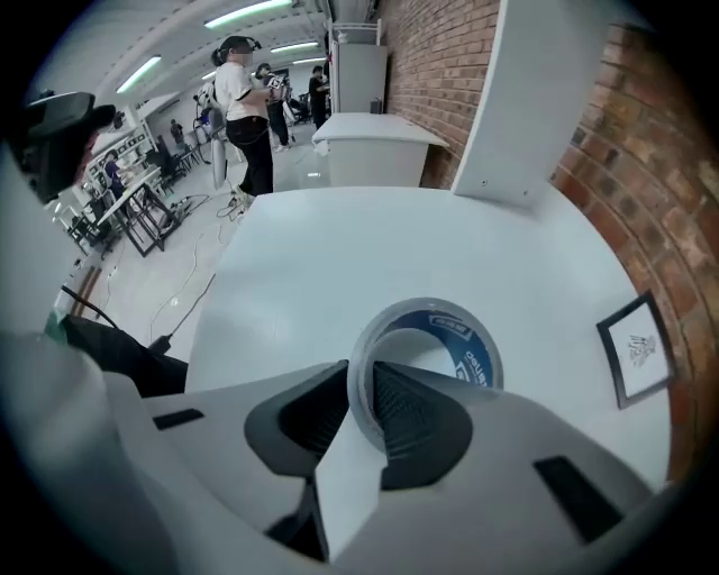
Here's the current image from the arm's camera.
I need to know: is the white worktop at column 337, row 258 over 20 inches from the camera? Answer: no
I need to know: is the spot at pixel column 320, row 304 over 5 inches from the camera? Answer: yes
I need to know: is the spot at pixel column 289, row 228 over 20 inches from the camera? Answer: no
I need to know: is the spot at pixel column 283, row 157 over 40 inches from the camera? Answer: yes
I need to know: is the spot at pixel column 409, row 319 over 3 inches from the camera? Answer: yes
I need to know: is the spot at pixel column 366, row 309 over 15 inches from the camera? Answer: no
